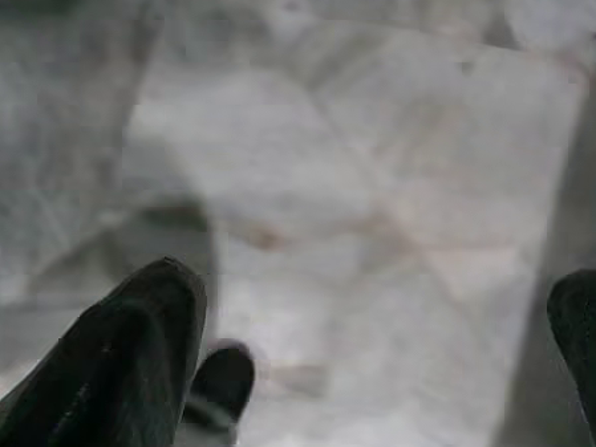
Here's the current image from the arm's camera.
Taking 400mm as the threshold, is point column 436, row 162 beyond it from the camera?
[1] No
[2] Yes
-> [2]
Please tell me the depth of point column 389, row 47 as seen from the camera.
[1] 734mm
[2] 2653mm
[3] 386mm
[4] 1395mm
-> [1]
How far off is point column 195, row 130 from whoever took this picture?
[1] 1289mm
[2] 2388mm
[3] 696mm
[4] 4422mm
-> [3]
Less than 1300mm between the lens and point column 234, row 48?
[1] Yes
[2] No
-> [1]
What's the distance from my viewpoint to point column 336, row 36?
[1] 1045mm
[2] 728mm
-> [2]
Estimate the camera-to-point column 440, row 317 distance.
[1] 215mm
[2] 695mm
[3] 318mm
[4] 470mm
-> [2]
